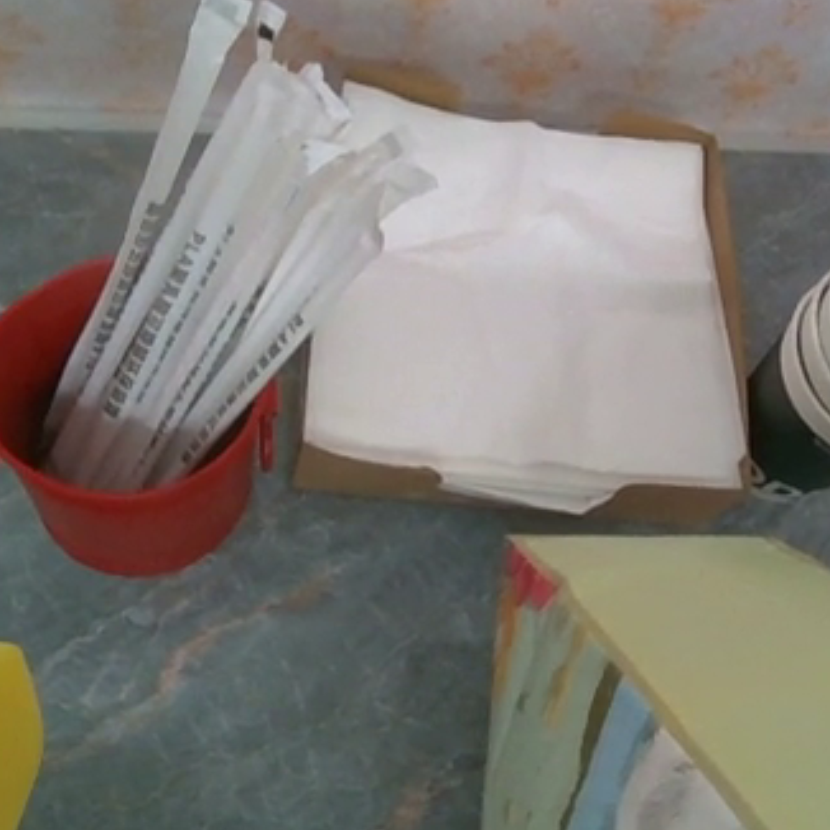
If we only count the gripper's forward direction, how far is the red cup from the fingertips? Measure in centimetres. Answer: about 23.1 centimetres
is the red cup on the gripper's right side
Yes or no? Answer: no
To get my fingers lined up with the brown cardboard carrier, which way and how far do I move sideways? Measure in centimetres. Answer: 9.3 centimetres left
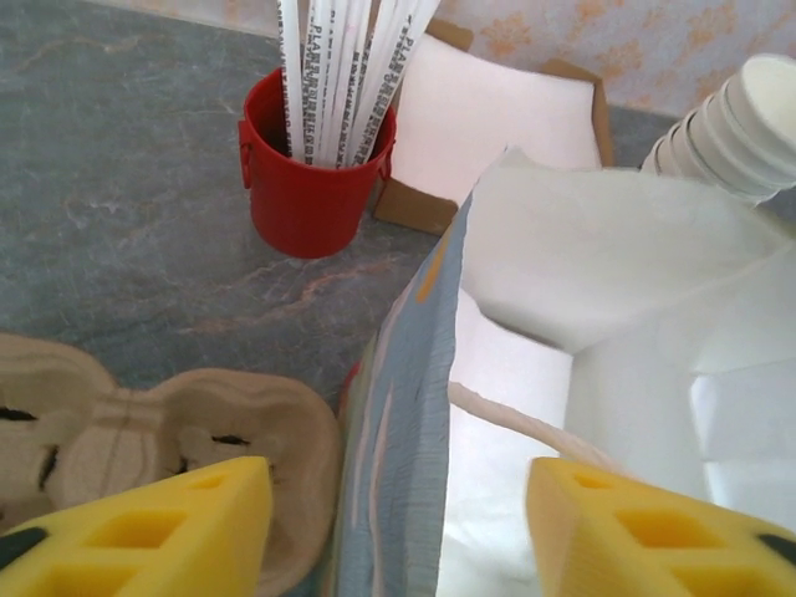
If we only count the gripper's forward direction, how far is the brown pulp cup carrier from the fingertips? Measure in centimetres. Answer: about 10.1 centimetres
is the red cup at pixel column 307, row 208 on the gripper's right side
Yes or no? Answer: no
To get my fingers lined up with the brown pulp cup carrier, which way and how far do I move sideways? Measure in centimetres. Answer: 14.4 centimetres left
